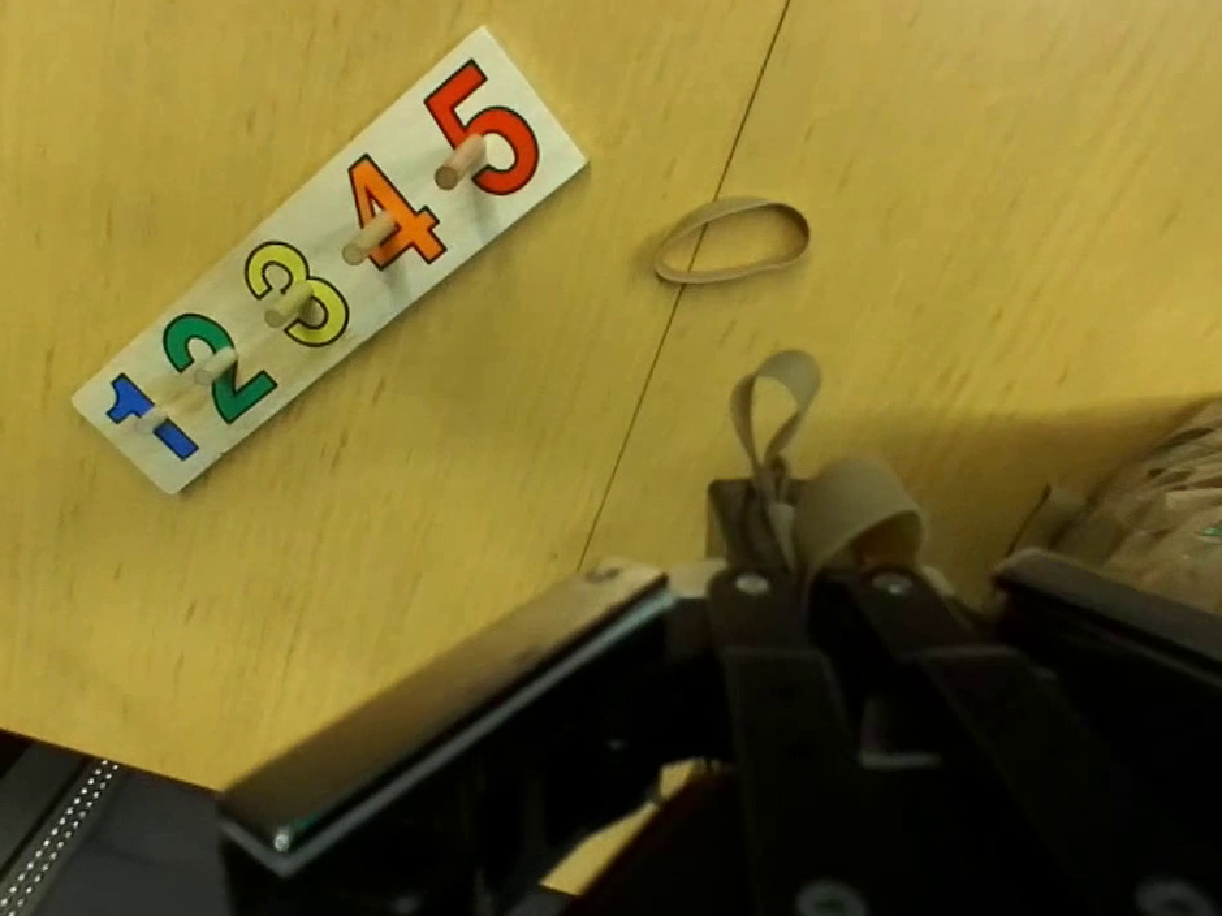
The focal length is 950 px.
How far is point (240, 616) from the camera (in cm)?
42.0
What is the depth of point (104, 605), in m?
0.423
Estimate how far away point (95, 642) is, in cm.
43.2
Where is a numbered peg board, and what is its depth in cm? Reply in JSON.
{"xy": [173, 419], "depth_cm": 36.7}
